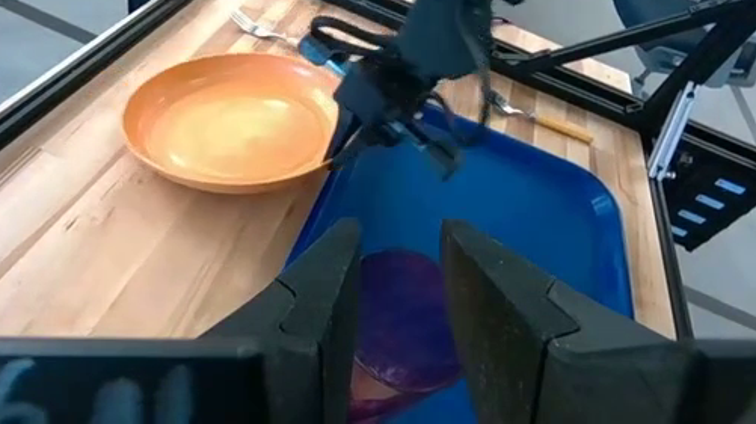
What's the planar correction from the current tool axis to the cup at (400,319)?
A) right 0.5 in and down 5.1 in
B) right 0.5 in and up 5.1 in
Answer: A
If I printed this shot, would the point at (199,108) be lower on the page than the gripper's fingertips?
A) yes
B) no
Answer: B
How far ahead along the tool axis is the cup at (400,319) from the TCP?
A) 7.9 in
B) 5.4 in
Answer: B
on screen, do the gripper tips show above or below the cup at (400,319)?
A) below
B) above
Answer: B
